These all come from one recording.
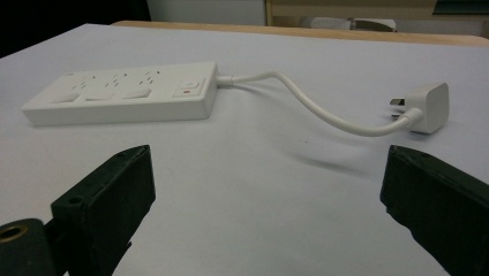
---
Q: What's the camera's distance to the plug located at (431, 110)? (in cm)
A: 19.5 cm
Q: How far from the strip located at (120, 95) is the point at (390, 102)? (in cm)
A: 27.4 cm
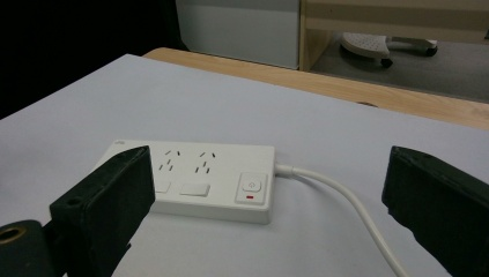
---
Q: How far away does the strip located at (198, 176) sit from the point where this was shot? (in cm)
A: 27.1 cm
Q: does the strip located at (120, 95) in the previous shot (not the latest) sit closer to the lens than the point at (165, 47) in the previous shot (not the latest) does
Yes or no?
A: Yes
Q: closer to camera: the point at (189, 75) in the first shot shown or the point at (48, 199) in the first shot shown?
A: The point at (48, 199) in the first shot shown
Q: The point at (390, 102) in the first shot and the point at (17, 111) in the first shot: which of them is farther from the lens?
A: The point at (17, 111) in the first shot
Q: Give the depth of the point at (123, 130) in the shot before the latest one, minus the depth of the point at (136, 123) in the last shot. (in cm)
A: -13.2 cm
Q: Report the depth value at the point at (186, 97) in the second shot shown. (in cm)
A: 43.9 cm
